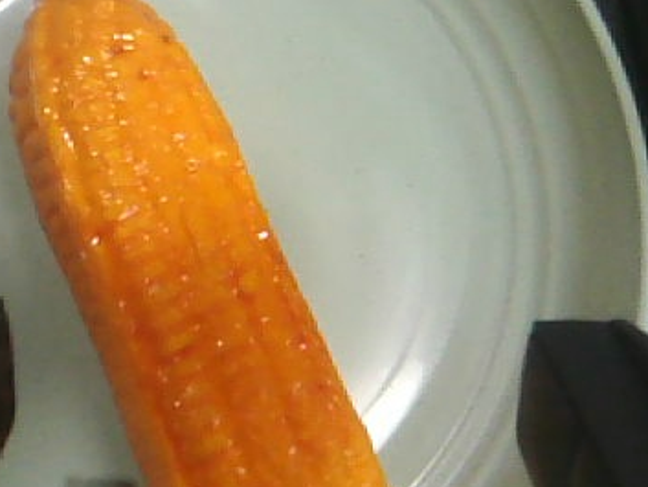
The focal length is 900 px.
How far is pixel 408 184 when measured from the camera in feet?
0.67

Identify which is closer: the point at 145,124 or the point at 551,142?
the point at 145,124

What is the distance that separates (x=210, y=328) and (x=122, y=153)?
3.4cm

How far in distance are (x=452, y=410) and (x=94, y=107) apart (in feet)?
0.33

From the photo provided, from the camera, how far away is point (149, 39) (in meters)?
0.16

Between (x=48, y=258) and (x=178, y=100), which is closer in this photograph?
(x=178, y=100)

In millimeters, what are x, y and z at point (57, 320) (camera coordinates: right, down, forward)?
(-54, 16, 183)

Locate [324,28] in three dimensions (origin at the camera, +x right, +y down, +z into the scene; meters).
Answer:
(0.000, -0.048, 0.200)

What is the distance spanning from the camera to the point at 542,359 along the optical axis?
10.2cm

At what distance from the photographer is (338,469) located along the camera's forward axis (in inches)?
6.14

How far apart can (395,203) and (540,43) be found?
0.05 m

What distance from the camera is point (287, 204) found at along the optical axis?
0.642ft

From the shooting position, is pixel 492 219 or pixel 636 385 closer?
pixel 636 385

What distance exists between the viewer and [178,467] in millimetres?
150

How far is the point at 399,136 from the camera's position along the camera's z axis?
0.20 metres

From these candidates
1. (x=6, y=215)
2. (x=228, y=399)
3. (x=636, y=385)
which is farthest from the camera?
(x=6, y=215)

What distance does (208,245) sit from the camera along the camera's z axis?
15.5 cm

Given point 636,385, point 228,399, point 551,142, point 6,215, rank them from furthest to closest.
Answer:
point 551,142 → point 6,215 → point 228,399 → point 636,385

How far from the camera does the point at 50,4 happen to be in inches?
6.21

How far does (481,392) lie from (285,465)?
0.06 m

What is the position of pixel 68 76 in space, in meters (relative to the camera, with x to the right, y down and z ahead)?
(-0.044, -0.029, 0.153)

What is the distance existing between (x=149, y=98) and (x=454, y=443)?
9.9cm

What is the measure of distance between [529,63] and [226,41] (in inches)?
2.66
